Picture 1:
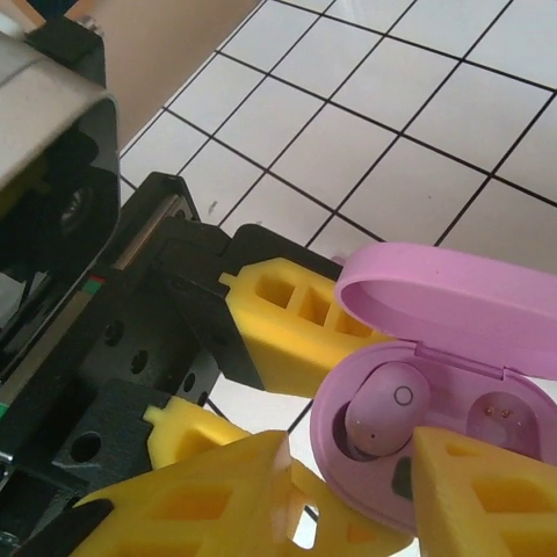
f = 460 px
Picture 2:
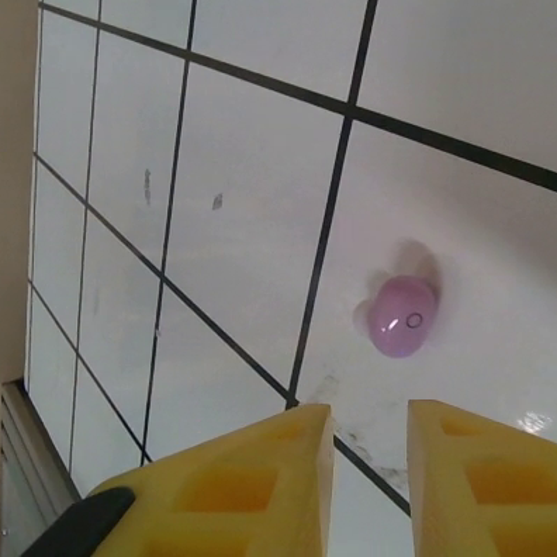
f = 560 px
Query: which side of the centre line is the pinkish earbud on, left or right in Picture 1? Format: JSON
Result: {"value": "right"}
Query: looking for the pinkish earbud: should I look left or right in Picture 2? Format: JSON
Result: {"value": "right"}
